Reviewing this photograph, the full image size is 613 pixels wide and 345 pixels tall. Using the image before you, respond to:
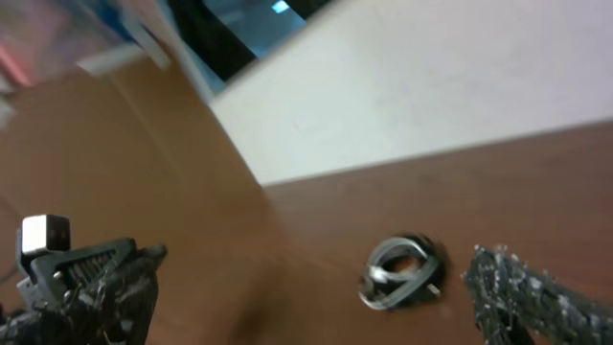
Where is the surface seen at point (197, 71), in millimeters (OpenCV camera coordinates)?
(-380, -357, 1112)

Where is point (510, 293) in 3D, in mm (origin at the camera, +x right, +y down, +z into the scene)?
(52, 31, 77)

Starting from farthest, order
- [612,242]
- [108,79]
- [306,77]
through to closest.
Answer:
[108,79], [306,77], [612,242]

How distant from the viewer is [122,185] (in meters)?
0.90

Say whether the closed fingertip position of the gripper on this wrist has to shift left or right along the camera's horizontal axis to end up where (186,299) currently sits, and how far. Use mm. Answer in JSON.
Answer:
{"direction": "left", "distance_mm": 237}

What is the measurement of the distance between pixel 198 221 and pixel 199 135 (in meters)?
0.30

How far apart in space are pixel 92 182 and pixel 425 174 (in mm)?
861

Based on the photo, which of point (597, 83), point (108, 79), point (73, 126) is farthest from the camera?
point (108, 79)

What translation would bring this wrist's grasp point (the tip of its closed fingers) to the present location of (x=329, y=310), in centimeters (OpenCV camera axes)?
(3.4, 14.4, 30.3)

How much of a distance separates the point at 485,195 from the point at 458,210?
0.04 meters

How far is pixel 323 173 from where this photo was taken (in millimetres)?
871

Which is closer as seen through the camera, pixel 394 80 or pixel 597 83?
pixel 597 83

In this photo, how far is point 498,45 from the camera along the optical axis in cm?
49.6

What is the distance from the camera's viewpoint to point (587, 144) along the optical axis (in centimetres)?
42.3

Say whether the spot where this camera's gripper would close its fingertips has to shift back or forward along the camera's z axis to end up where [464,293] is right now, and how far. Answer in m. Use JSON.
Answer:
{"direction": "forward", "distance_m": 0.225}

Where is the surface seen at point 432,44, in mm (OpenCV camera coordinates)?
(231, -226, 554)

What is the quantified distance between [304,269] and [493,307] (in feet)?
1.46

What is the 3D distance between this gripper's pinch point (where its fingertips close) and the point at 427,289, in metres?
0.29

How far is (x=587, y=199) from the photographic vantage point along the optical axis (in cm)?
34.3

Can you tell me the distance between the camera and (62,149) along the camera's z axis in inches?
32.40

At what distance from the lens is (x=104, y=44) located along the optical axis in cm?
93.0

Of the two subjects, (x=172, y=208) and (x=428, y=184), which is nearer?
(x=428, y=184)

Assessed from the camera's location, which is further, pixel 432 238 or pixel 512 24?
pixel 512 24

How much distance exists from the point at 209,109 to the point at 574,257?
41.86 inches

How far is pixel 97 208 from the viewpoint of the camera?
854mm

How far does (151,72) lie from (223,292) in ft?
2.56

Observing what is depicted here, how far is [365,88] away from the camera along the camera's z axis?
68.6 centimetres
